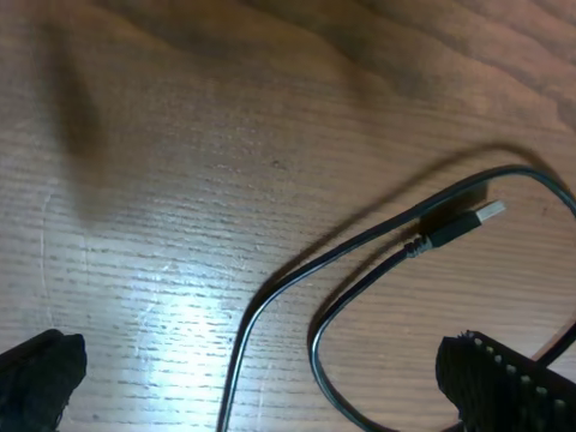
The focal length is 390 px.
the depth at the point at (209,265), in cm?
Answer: 15.3 centimeters
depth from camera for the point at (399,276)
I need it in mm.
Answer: 179 millimeters
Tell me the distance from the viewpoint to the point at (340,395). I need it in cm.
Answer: 19.4 centimeters
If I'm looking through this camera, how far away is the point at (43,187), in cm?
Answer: 12.8 centimeters
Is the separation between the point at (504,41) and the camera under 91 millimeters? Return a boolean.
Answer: False
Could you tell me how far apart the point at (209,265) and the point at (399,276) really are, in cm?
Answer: 8.5 centimeters
